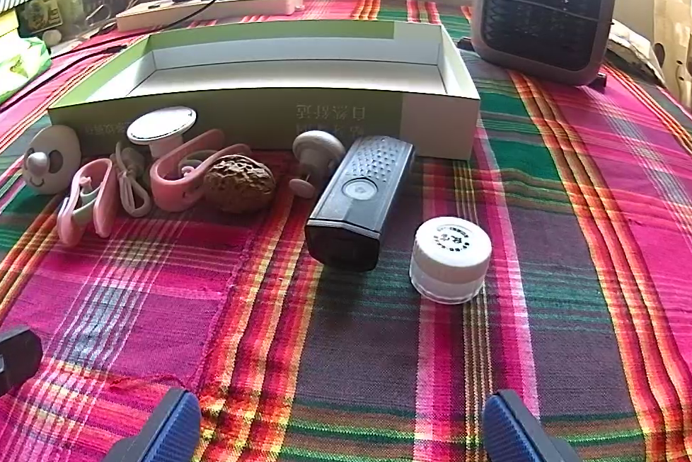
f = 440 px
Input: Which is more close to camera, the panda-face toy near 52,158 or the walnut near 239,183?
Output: the walnut
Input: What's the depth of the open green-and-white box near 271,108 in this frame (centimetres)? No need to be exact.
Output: around 20 cm
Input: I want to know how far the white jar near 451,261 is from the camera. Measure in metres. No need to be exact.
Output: around 0.14 m
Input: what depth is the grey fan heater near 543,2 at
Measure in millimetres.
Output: around 259 mm
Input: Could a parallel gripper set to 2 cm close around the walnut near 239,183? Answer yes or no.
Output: no
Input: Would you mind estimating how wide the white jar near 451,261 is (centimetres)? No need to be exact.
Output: around 3 cm
